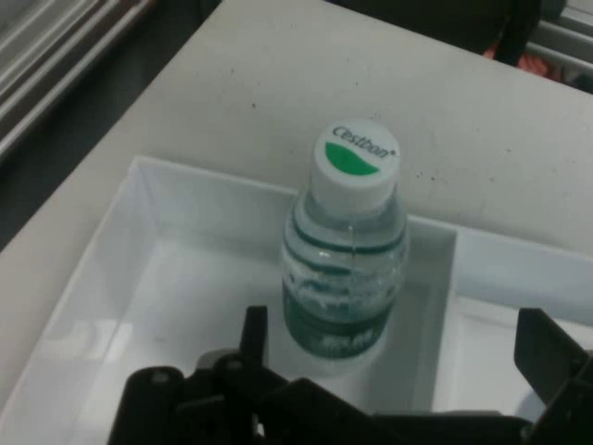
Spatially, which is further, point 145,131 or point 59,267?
point 145,131

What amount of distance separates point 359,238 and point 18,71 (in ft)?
1.319

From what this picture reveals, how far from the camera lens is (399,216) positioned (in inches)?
10.03

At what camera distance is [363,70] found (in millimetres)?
478

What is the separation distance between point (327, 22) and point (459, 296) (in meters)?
0.310

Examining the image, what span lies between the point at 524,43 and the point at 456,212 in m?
0.226

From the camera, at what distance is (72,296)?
29.4 cm

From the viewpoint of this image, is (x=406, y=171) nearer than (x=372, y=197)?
No

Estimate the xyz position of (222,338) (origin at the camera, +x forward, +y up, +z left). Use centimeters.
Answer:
(35.7, -7.5, 4.7)

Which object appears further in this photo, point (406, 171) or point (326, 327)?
point (406, 171)

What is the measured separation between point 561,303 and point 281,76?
10.92 inches

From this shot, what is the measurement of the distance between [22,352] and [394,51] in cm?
37.0

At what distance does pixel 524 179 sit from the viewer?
42.3cm

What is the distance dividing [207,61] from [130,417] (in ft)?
1.365

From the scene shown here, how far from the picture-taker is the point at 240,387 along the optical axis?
122mm

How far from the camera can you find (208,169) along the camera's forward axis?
1.401 feet

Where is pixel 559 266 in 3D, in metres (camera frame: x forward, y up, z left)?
(0.323, -0.026, -0.150)

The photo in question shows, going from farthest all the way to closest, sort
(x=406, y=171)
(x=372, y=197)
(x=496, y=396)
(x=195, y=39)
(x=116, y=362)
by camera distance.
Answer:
(x=195, y=39)
(x=406, y=171)
(x=116, y=362)
(x=496, y=396)
(x=372, y=197)

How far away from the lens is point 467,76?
0.475m

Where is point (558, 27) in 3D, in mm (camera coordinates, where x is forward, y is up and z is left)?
(552, 190, -254)

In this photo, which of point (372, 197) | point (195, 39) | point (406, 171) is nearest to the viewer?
point (372, 197)

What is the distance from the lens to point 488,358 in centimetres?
27.8

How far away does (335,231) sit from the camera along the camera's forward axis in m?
0.248
